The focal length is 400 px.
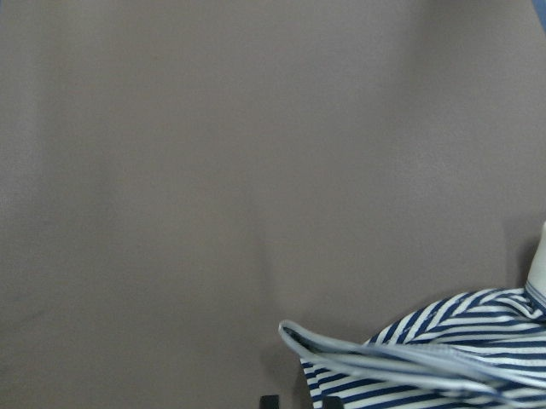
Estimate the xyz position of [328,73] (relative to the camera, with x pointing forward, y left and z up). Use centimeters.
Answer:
(27.0, -3.8, 9.1)

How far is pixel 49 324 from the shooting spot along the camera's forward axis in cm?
22.3

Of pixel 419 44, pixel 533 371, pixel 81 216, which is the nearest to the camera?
pixel 533 371

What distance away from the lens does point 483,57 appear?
0.27 meters

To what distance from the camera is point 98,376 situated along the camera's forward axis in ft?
0.70

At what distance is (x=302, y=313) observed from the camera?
22.0 centimetres

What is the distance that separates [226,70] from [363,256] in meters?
0.16

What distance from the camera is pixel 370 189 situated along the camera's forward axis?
0.793 feet

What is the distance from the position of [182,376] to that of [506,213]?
0.678 feet

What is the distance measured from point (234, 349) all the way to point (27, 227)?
147 millimetres

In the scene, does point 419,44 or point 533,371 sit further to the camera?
point 419,44

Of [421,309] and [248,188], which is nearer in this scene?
[421,309]

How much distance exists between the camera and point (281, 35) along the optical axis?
282mm

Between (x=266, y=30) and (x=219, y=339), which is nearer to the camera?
(x=219, y=339)

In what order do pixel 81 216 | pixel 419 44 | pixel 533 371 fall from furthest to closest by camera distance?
pixel 419 44 → pixel 81 216 → pixel 533 371

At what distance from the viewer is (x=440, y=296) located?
220 mm

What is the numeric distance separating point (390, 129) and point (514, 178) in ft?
0.26

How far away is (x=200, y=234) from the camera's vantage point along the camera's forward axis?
0.24 metres

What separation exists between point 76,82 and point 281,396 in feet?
0.80

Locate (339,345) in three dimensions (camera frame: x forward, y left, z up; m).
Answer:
(0.203, -0.034, -0.071)

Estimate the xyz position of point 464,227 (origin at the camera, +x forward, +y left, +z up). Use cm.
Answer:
(23.2, -11.2, -1.2)

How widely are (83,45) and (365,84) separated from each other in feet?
0.66

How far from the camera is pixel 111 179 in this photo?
0.25 metres
